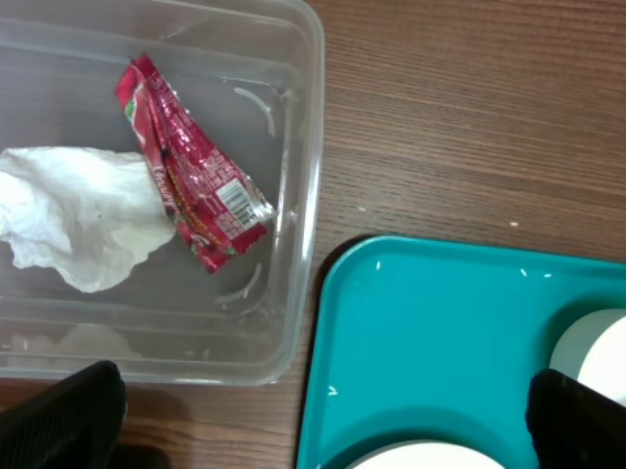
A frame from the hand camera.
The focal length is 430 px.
Query: Between the surface at (204, 378) and the surface at (395, 378), which is nearer the lens? Reply in plain English.
Result: In the comparison between the surface at (395, 378) and the surface at (204, 378), the closer to the camera is the surface at (204, 378).
Query: From where this photo was taken, how far away is the surface at (477, 375)? Roughly is fine. Reply in plain English.
Result: The surface at (477, 375) lies at roughly 320 mm from the camera.
Query: Need depth of the surface at (368, 24) from the camera. Roughly is fine. Reply in plain English.
Result: The surface at (368, 24) lies at roughly 303 mm from the camera.
Query: Estimate the distance that separates the surface at (582, 166) and the surface at (368, 24). Roughly is fine. Reply in plain English.
Result: Measured point to point, the surface at (582, 166) and the surface at (368, 24) are 199 mm apart.
Query: Depth estimate for the surface at (337, 153), please. Roughly is fine. Reply in plain English.
Result: The distance between the lens and the surface at (337, 153) is 306 mm.
Query: what is distance between the surface at (395, 378) and the surface at (477, 375)
Roughly is fine. Reply in plain English.
Result: The straight-line distance between the surface at (395, 378) and the surface at (477, 375) is 65 mm.
